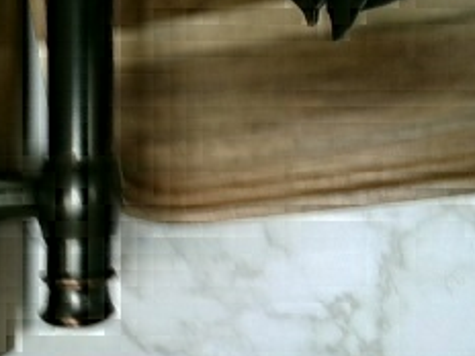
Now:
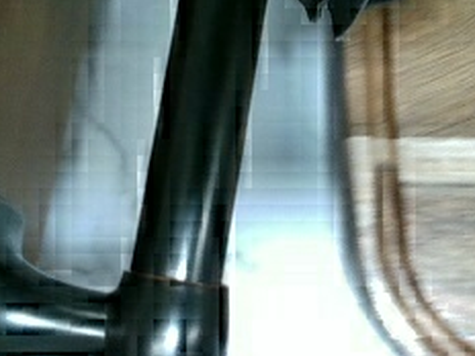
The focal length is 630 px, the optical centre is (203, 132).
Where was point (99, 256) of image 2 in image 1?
out of view
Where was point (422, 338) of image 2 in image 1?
hidden
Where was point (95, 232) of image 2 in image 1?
out of view
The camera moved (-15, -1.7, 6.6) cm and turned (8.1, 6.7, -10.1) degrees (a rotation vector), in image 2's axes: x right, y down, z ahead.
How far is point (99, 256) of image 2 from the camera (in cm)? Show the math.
In image 1: out of view, so can't triangulate
Depth by eye ≈ 21.6 cm
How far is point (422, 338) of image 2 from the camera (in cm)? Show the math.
In image 1: hidden, so can't triangulate
Depth by eye ≈ 20.2 cm
